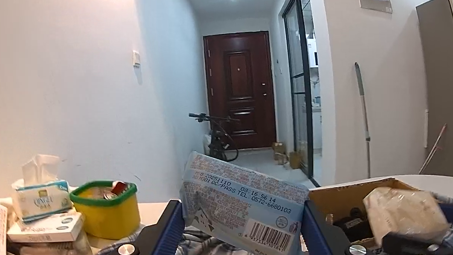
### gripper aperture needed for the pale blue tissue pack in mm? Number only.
38

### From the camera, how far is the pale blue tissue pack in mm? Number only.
107

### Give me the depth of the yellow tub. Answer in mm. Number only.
350

